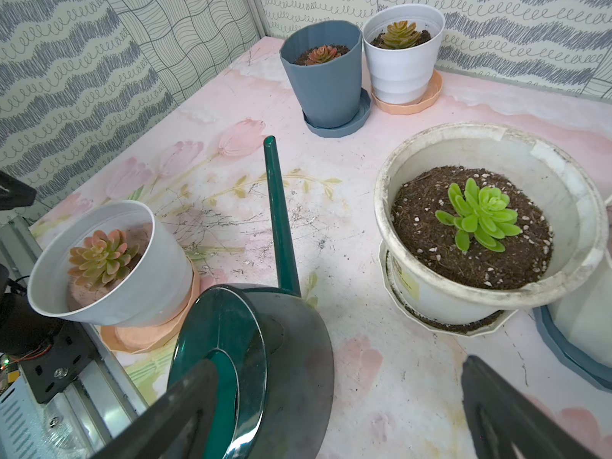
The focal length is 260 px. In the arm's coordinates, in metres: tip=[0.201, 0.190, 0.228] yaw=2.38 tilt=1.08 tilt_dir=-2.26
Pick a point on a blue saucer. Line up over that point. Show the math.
Blue saucer: pixel (569, 356)
Going straight down, the gripper lands at: (364, 401)
Error right in the picture ≈ 0.209 m
Error up in the picture ≈ 0.035 m
Picture right, in the arm's axes = (cos(yaw), sin(yaw)) = (cos(2.38), sin(2.38)) = (-0.724, 0.690)
Picture up, in the arm's axes = (-sin(yaw), cos(yaw)) = (-0.690, -0.724)
Move = error right × picture right + error up × picture up = 0.209 × (-0.724, 0.690) + 0.035 × (-0.690, -0.724) = (-0.175, 0.119) m
Goal = tip + move = (0.201, 0.190) + (-0.175, 0.119) = (0.026, 0.309) m
Length of the move = √((-0.175)² + 0.119²) = 0.212 m
Lined up to begin with (within 0.02 m)? 0.212 ≥ 0.02, so no
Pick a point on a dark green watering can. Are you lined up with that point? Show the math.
Dark green watering can: pixel (253, 329)
Going straight down, the gripper lands at: (364, 401)
Error right in the picture ≈ -0.066 m
Error up in the picture ≈ 0.031 m
Picture right, in the arm's axes = (cos(yaw), sin(yaw)) = (cos(2.38), sin(2.38)) = (-0.724, 0.690)
Picture up, in the arm's axes = (-sin(yaw), cos(yaw)) = (-0.690, -0.724)
Move = error right × picture right + error up × picture up = -0.066 × (-0.724, 0.690) + 0.031 × (-0.690, -0.724) = (0.026, -0.068) m
Goal = tip + move = (0.201, 0.190) + (0.026, -0.068) = (0.227, 0.122) m
Length of the move = √(0.026² + (-0.068)²) = 0.073 m
Lined up (within 0.02 m)? 0.073 ≥ 0.02, so no
